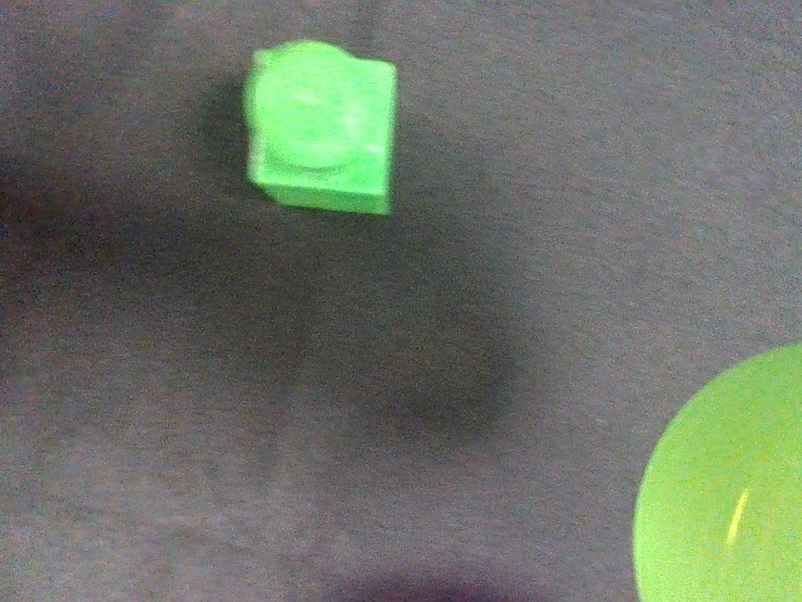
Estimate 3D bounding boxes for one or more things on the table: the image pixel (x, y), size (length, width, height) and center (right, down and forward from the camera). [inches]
1. green toy block: [320, 117], [1.3, 1.2, 2.3], [-0.7, -1.5, 7.4] in

